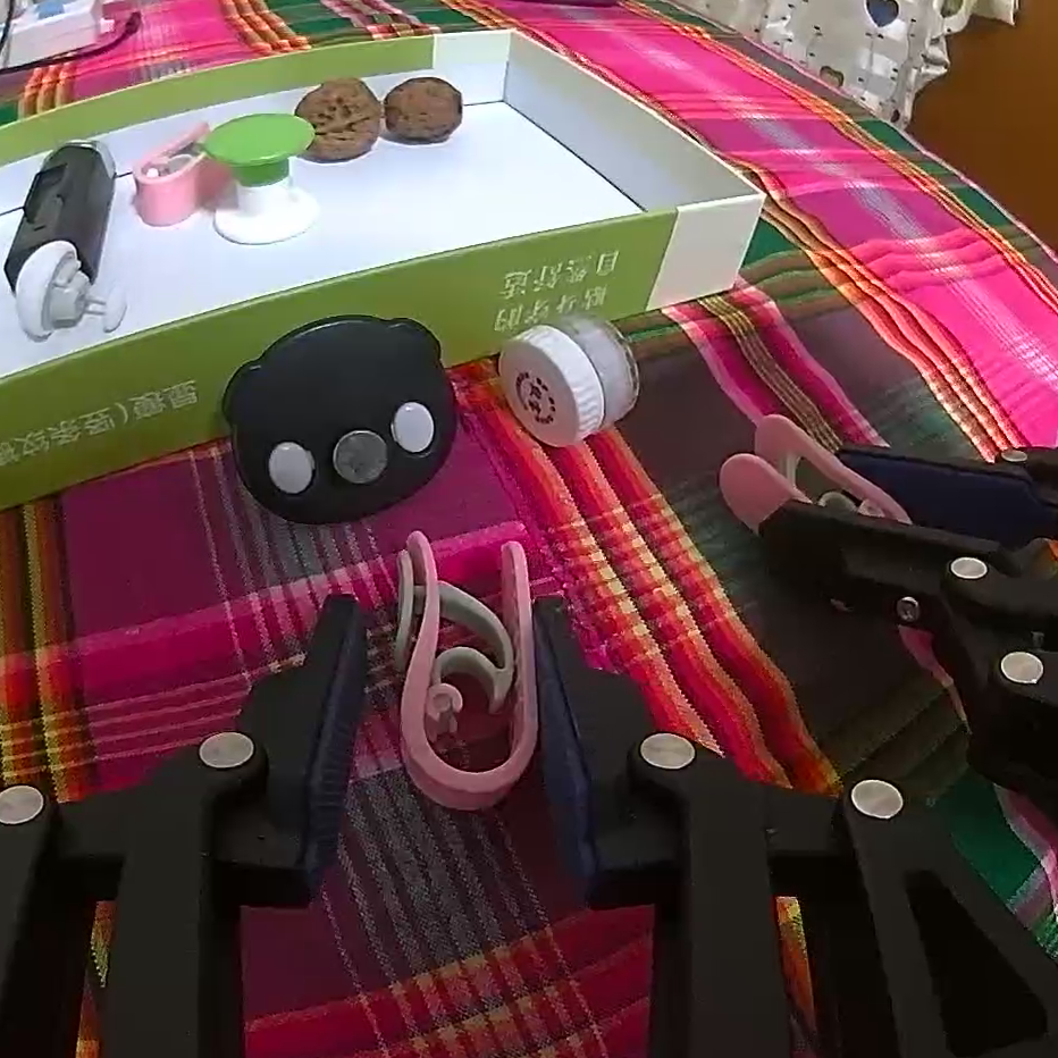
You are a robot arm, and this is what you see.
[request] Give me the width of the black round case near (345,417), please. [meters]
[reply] 0.046 meters
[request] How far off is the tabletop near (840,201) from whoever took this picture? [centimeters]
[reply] 25.4 centimeters
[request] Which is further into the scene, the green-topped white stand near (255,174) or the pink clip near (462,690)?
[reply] The green-topped white stand
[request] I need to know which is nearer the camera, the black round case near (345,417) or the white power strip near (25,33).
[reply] The black round case
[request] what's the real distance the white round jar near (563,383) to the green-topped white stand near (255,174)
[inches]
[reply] 4.5 inches
